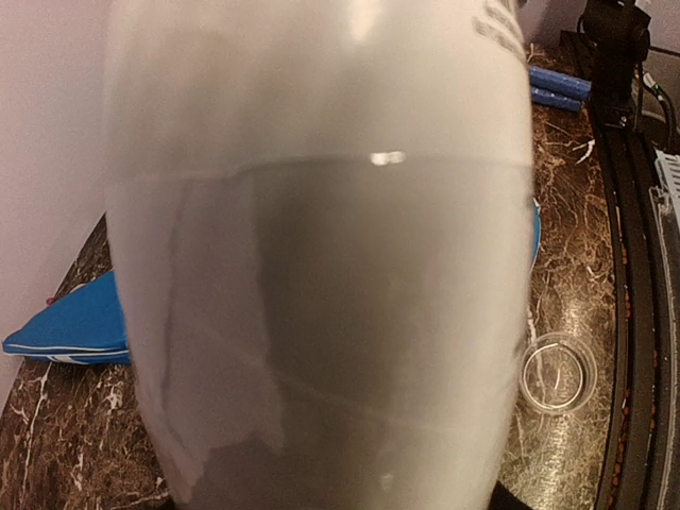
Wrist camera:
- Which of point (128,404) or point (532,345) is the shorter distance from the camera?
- point (532,345)
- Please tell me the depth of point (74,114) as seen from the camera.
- about 474 mm
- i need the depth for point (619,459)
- about 188 mm
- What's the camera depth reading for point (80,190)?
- about 513 mm
